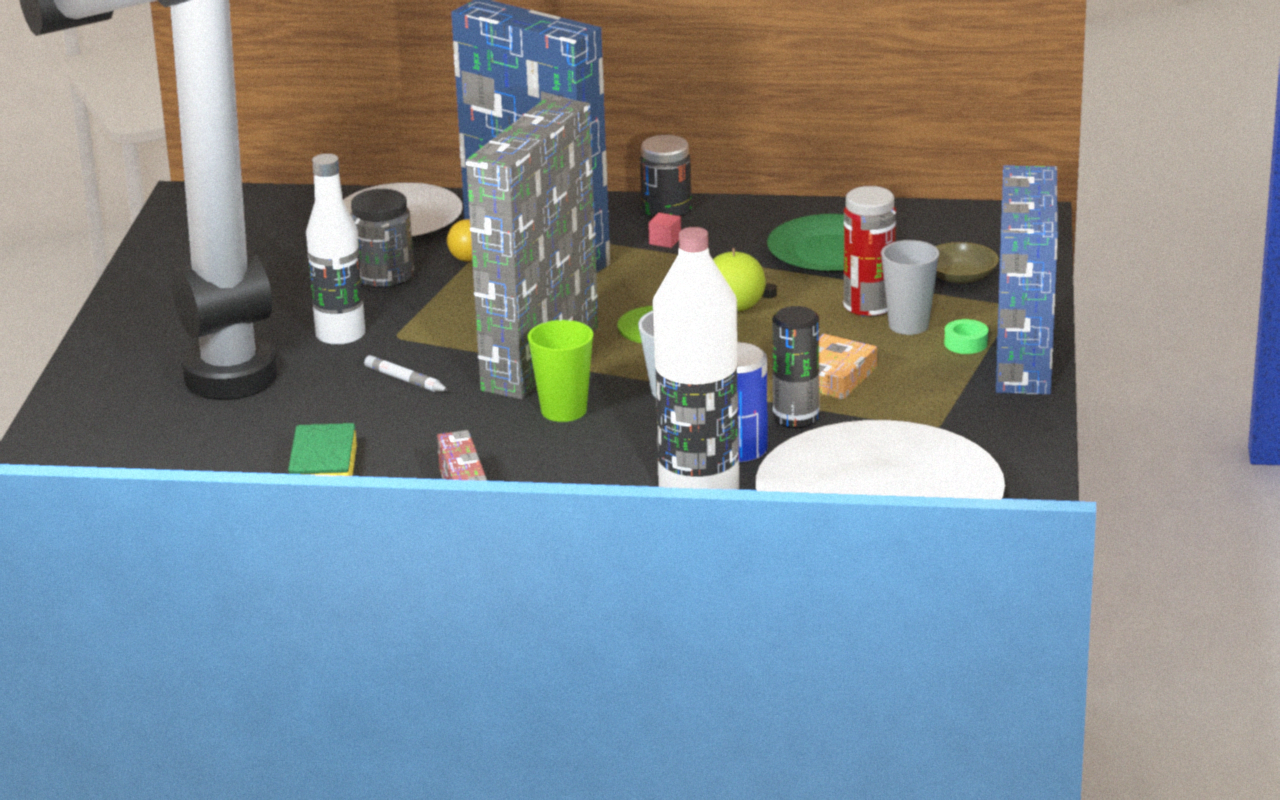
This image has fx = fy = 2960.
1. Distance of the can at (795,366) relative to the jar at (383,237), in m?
roughly 0.62 m
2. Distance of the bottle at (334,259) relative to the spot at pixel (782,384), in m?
roughly 0.58 m
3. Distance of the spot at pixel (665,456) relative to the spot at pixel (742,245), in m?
roughly 0.64 m
